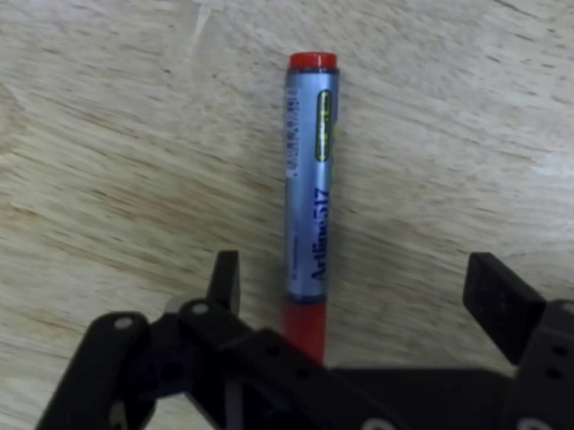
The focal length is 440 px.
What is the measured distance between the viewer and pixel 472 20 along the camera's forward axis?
0.166 metres

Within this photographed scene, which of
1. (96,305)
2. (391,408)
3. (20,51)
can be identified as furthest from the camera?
(96,305)

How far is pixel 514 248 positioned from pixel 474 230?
20 millimetres

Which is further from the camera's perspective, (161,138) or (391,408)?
(161,138)

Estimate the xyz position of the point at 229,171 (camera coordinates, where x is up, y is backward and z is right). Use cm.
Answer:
(1.8, -17.4, -2.3)

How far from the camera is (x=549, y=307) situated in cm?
12.0

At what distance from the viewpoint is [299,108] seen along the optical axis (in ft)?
0.502

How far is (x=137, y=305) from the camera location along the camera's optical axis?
186 millimetres

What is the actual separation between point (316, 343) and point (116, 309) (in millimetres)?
87

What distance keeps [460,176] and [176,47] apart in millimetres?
122

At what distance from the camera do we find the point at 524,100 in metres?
0.174

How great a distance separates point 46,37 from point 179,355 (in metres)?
0.127

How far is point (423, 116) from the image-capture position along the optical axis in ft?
0.569

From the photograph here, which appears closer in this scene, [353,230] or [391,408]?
[391,408]

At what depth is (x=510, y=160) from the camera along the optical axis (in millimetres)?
179

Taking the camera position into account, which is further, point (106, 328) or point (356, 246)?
point (356, 246)

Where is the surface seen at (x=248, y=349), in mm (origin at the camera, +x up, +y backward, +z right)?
(-28, -92, -8)

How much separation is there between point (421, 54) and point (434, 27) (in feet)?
0.033

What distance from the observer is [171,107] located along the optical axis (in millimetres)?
167

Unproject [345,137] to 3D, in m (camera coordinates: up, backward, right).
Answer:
(0.031, -0.174, 0.023)

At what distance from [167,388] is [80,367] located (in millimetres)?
28

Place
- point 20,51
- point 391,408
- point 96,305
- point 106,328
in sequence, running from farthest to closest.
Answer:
point 96,305
point 20,51
point 106,328
point 391,408

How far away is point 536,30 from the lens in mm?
168
